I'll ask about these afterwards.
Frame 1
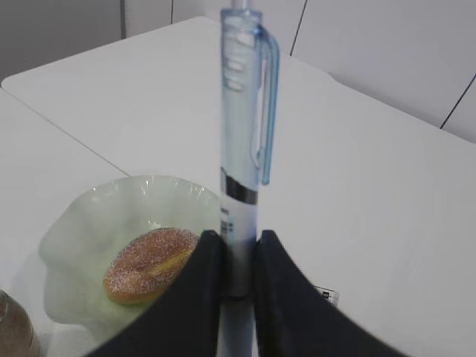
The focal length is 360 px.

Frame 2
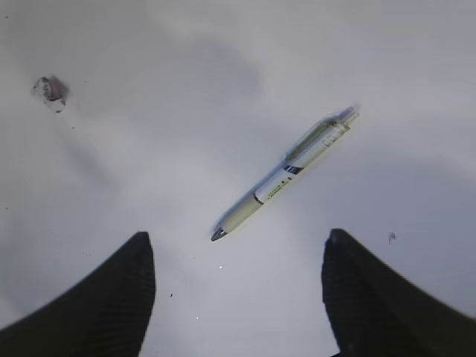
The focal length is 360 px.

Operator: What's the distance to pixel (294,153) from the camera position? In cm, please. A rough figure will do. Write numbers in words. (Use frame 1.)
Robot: Sixty-five centimetres.
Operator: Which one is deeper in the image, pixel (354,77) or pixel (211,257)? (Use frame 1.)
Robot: Pixel (354,77).
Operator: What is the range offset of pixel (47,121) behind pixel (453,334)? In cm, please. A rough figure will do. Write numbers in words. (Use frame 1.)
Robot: Sixteen centimetres.
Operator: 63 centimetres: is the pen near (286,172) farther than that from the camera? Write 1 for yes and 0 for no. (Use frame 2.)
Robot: 0
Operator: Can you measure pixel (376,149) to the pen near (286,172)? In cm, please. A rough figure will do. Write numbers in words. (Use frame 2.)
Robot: Seven centimetres.
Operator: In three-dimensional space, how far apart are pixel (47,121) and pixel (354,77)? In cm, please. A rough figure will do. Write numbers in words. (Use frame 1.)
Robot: Sixty-eight centimetres.
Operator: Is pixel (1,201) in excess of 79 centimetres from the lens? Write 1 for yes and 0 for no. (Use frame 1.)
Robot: 0
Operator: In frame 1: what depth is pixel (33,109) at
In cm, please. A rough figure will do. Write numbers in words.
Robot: Sixty-two centimetres.
